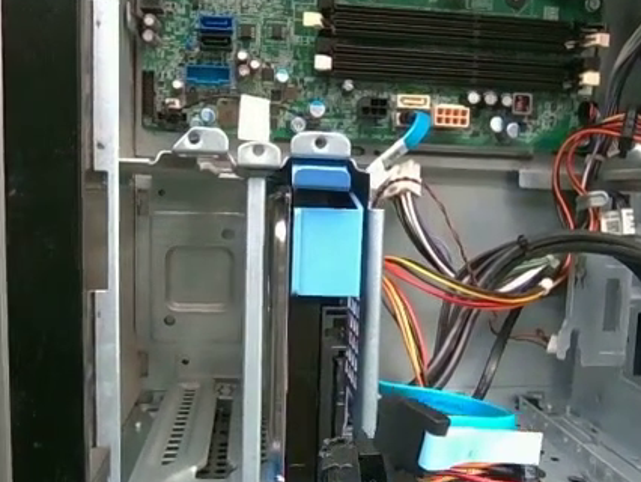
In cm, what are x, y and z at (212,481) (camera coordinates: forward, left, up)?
(21.2, 3.9, -8.6)

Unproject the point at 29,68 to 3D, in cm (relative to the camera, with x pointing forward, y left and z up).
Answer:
(14.7, 7.2, 4.3)

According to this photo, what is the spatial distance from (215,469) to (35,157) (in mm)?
132

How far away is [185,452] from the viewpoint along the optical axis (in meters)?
0.23

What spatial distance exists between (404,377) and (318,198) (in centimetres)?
18.2

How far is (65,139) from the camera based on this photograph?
15.0 centimetres

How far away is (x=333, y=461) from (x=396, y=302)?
0.438ft

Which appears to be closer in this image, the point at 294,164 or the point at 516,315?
the point at 294,164

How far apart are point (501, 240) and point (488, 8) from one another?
12.7cm

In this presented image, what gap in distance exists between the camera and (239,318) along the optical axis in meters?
0.33

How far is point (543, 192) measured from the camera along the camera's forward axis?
0.34 meters

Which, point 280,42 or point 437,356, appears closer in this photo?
point 437,356

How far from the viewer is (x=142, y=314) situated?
32.3 centimetres

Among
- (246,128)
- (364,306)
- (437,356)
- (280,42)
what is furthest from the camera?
(280,42)

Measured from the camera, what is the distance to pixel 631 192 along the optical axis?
0.30 meters

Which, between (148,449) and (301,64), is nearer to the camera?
(148,449)

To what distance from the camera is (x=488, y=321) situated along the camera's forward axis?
13.49 inches

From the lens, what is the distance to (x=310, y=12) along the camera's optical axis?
0.29m

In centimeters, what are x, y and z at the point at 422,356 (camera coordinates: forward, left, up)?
(27.2, -4.7, -5.3)

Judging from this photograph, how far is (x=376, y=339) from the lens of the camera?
0.19 meters

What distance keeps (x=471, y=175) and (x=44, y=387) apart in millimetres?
252

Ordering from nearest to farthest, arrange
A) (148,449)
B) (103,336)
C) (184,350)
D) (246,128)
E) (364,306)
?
(103,336), (364,306), (148,449), (246,128), (184,350)

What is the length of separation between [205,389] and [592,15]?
0.950ft
